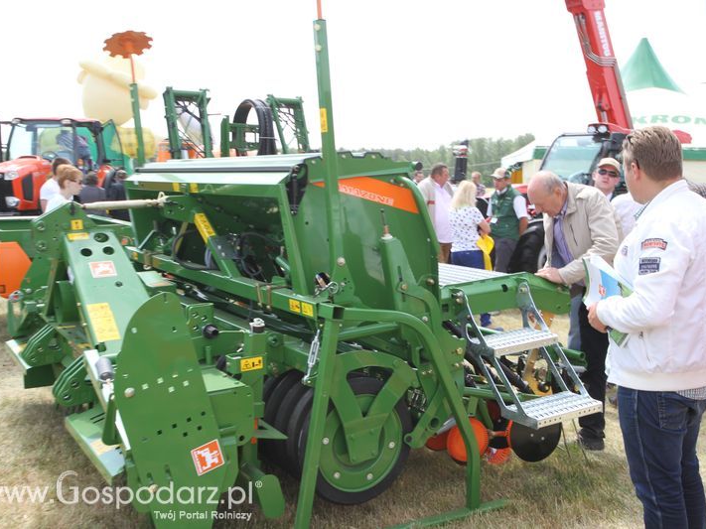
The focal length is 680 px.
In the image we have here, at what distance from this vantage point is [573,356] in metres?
4.34

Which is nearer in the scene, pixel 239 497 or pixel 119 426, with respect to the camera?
pixel 119 426

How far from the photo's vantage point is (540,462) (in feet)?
14.0

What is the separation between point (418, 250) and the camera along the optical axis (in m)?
3.77

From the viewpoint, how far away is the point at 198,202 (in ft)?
14.9

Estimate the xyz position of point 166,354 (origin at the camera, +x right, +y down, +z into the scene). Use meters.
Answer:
(-0.78, 0.38, 2.86)

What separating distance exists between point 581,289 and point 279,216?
212 centimetres

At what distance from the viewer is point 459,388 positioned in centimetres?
369

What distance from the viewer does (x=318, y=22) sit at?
3.08m

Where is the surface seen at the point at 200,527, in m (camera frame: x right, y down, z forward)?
(-0.66, 1.14, 2.95)

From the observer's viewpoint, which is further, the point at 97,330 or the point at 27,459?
the point at 27,459

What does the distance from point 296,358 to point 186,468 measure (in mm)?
825

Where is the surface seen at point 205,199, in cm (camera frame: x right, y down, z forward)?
(-97, -42, 448)

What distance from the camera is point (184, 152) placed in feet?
20.5

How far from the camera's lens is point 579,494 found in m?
3.77

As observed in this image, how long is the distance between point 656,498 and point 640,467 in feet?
0.41

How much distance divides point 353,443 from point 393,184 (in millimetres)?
1370

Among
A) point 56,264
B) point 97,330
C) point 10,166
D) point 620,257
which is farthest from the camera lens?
point 10,166

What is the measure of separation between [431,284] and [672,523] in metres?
1.66

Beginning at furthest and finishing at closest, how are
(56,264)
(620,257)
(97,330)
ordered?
1. (56,264)
2. (97,330)
3. (620,257)

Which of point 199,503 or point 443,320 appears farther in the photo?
point 443,320

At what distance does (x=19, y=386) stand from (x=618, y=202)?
494 centimetres

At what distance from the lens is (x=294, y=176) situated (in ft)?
11.1
